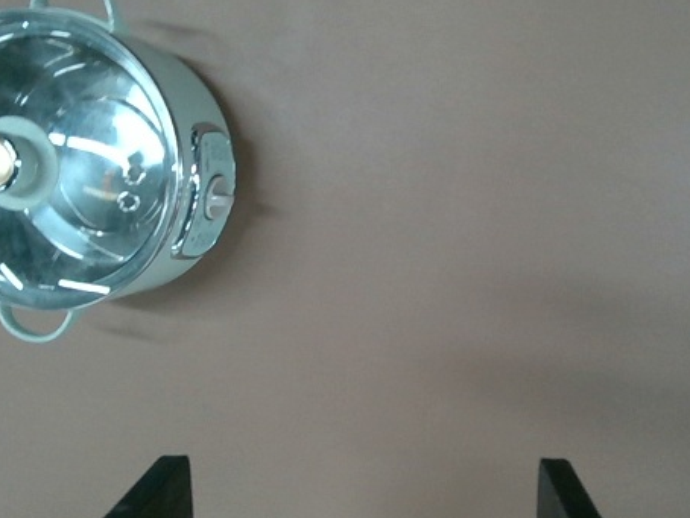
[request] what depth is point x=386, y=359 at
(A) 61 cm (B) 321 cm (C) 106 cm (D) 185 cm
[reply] (A)
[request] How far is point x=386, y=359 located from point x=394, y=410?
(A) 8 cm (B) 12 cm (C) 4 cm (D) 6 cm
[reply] (D)
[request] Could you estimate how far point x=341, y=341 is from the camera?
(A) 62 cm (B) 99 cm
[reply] (A)
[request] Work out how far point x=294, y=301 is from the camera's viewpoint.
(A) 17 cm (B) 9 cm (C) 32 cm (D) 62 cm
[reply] (D)
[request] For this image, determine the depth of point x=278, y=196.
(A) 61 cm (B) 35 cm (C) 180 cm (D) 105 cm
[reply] (A)
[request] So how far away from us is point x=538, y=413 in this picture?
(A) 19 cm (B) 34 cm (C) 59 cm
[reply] (C)
